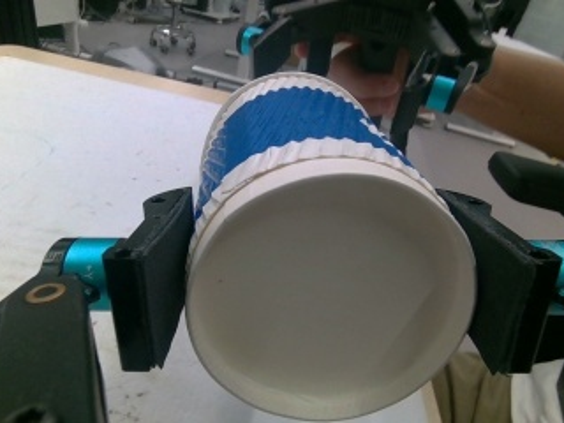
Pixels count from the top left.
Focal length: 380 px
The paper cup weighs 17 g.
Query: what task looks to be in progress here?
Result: gripping a paper cup
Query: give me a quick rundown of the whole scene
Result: A paper cup with a blue band is held between two black gripper pads, above or beside a white tabletop. Part of a person's arm and hand is visible at the upper right, near black hardware with teal parts. A grey floor and a wheeled chair base are in the background.
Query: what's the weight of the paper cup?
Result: 17 g
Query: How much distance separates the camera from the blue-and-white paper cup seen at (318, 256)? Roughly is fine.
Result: Around 74 mm
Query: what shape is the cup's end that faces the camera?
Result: round
